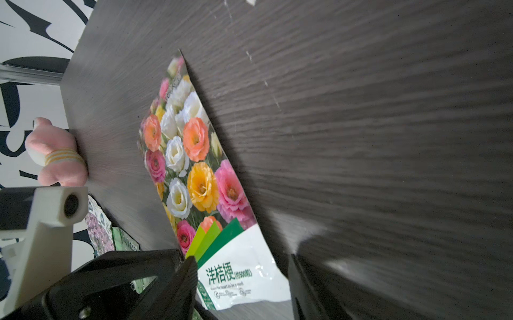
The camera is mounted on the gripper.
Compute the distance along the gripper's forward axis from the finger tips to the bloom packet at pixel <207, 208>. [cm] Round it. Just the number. 4
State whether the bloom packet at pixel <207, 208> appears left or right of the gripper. left
